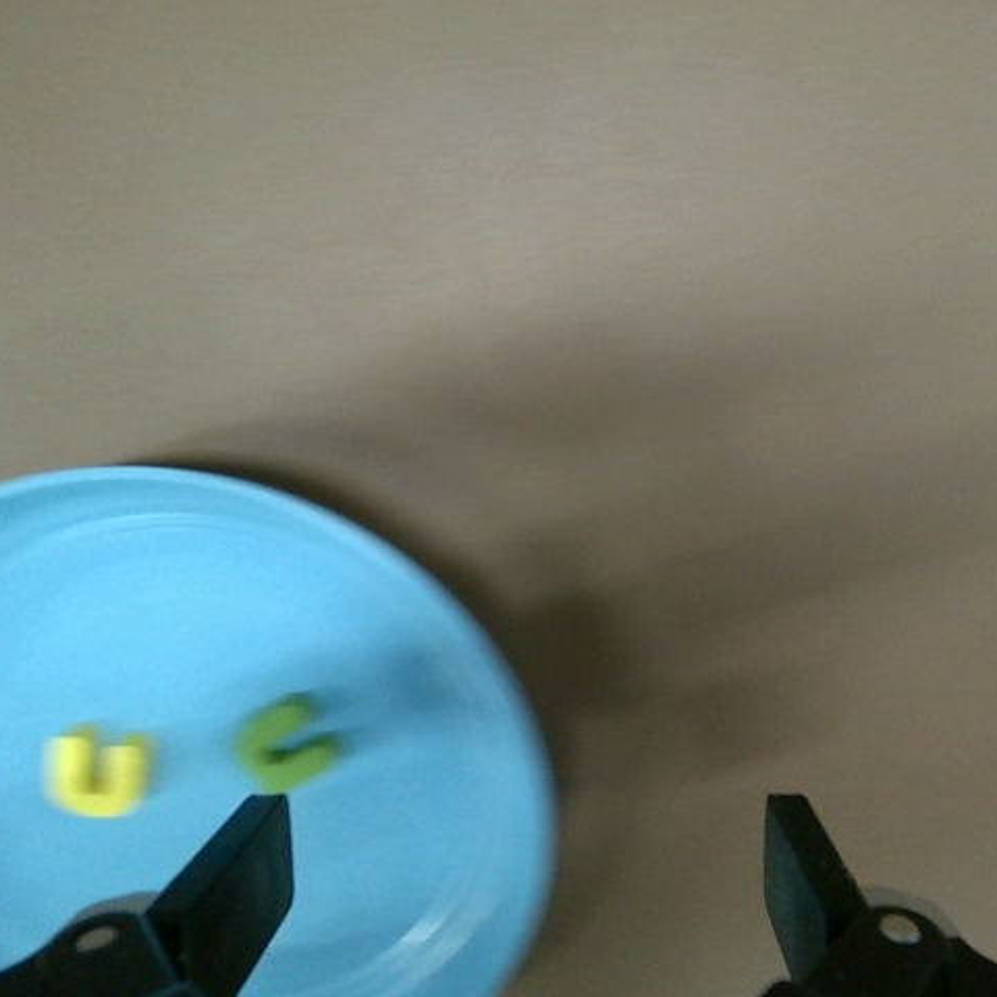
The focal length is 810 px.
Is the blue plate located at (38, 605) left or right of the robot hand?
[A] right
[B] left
B
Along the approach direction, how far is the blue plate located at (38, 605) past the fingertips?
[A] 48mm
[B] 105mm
A
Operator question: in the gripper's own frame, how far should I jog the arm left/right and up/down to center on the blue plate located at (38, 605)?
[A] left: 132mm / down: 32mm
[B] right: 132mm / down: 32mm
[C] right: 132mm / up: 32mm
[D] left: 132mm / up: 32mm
D
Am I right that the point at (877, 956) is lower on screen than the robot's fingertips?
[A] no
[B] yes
B
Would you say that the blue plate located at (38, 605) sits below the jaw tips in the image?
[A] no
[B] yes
A
